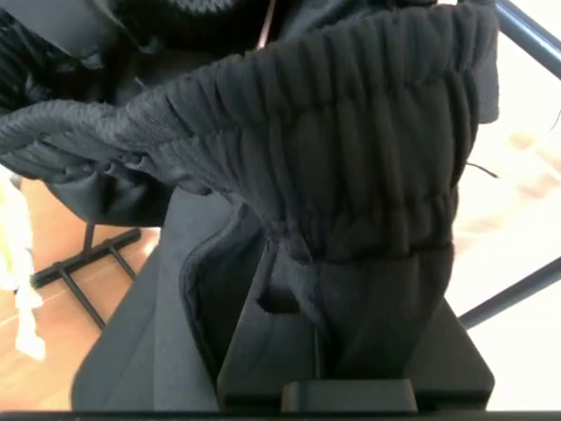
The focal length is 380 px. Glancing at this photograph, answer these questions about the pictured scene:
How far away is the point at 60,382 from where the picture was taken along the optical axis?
1.042 meters

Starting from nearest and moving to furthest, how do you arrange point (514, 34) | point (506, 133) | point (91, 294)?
point (514, 34), point (506, 133), point (91, 294)

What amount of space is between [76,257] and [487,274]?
1202 millimetres

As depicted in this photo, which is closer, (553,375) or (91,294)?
(553,375)

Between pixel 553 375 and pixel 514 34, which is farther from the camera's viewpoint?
pixel 553 375

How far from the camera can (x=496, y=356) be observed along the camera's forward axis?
2.397ft

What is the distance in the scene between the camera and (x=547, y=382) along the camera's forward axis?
0.681 metres

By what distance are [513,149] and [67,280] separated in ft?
4.121

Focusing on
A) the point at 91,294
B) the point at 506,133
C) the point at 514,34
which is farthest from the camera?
the point at 91,294

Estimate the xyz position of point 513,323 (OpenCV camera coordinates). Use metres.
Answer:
(0.449, 0.218, 0.693)

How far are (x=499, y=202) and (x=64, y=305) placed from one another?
1203 millimetres

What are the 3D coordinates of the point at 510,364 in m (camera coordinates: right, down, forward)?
(0.458, 0.307, 0.717)

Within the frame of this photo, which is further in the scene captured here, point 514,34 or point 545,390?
point 545,390

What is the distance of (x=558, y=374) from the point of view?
26.03 inches

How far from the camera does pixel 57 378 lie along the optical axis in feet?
3.431

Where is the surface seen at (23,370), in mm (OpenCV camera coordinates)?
(-685, 427, 1029)

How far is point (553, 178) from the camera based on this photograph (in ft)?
1.791

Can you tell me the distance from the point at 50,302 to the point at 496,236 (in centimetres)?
121.2

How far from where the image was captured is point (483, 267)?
688 millimetres

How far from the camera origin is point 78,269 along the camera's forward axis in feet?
4.103

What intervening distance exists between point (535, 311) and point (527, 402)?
0.225 meters

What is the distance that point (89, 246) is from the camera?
1273 mm

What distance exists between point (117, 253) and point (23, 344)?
384mm
